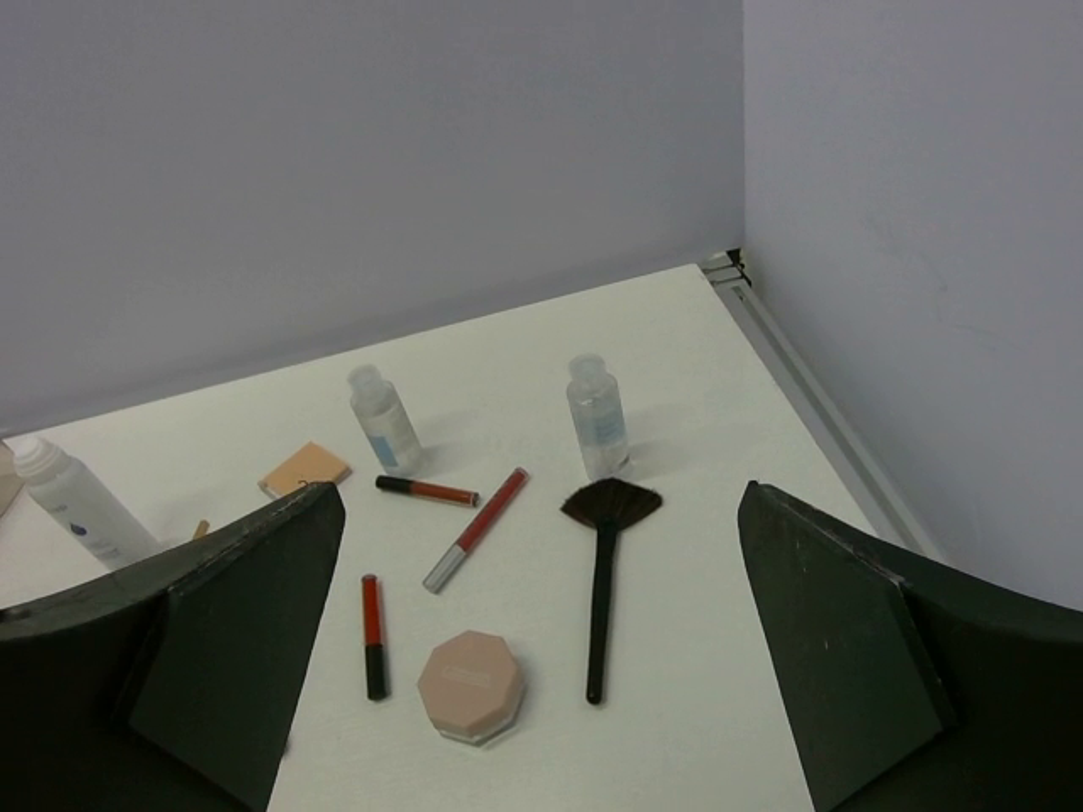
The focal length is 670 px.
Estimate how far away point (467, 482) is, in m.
0.597
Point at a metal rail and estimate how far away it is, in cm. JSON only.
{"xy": [813, 398], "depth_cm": 60.9}
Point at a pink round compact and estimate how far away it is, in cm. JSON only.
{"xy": [472, 682], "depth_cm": 42.3}
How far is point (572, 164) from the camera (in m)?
0.730
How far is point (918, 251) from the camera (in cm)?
46.0
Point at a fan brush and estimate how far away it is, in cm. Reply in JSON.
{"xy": [601, 576], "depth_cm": 48.4}
